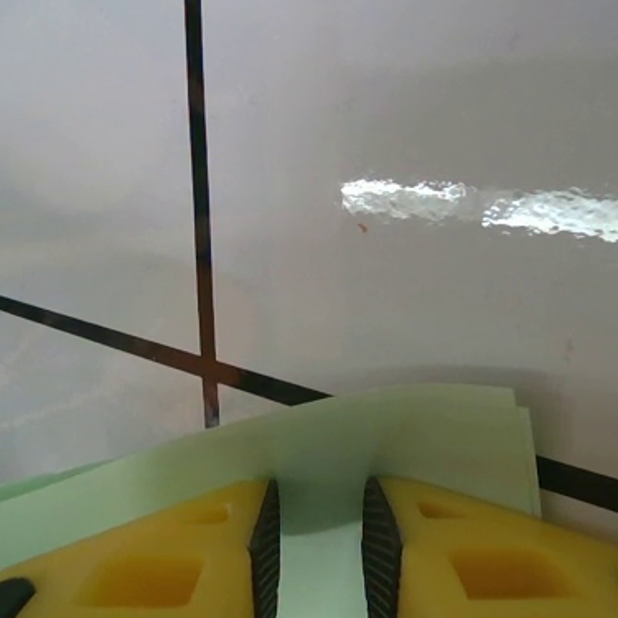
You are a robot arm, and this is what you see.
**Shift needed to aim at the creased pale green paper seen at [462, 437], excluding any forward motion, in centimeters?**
right: 1.7, up: 1.7

